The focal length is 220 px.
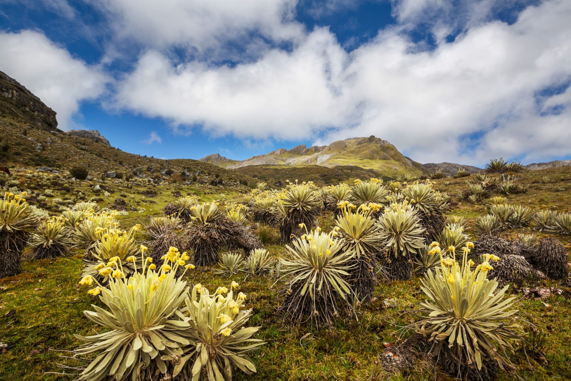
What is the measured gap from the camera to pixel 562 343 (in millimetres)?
2806

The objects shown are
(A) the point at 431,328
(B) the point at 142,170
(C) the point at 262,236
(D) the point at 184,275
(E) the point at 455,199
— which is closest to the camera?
(A) the point at 431,328

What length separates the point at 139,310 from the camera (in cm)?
212

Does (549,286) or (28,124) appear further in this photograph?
(28,124)

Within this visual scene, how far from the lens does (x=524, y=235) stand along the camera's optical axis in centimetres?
554

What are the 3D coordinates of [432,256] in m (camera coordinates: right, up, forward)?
(3.35, -1.53, 4.92)

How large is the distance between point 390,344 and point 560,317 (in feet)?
9.08

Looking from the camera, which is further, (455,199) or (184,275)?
(455,199)

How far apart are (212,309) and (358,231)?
2.93 m

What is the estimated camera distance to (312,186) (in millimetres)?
9216

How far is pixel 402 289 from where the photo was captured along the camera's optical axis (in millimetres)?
4460

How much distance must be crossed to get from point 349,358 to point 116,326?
2.77 meters

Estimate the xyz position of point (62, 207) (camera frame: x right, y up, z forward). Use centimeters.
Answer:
(-1388, -109, 1391)

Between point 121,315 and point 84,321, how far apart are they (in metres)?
2.76

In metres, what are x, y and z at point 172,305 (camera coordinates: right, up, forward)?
(-1.24, -1.26, 2.42)

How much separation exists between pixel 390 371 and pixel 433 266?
3.14 metres

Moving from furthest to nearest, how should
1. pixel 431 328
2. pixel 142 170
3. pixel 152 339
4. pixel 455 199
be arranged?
1. pixel 142 170
2. pixel 455 199
3. pixel 431 328
4. pixel 152 339

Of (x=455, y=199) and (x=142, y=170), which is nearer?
(x=455, y=199)

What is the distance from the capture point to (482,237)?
5.38 metres

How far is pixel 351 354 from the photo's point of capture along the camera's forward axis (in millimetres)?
2935

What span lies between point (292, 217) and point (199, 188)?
2442cm

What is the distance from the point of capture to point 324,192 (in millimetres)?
10311

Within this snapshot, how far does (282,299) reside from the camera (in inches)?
165
